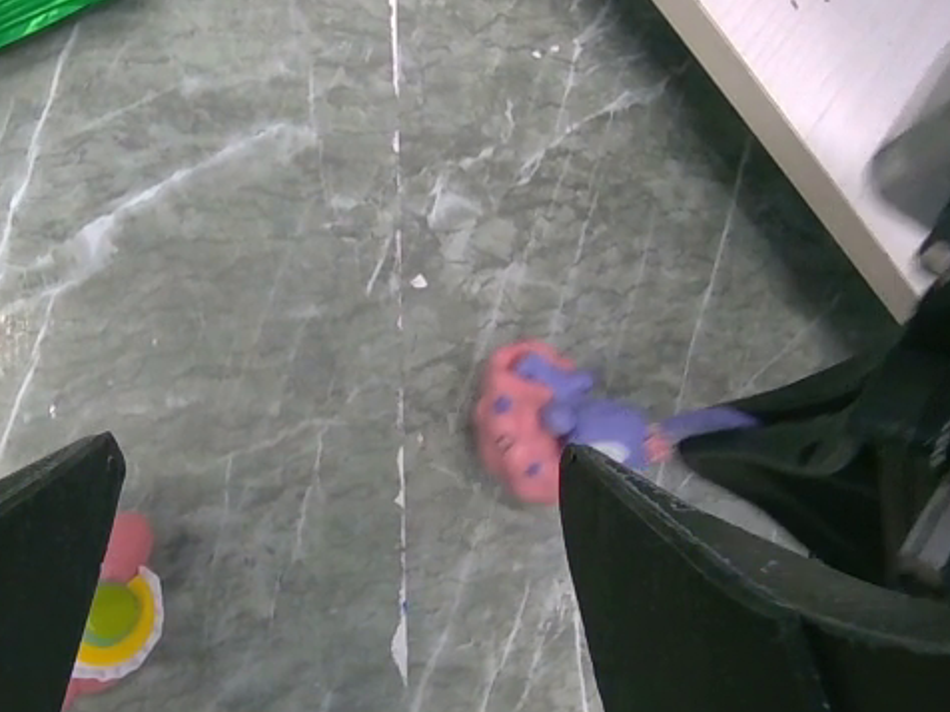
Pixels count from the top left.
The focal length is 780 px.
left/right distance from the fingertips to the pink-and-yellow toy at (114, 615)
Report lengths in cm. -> left 6.0
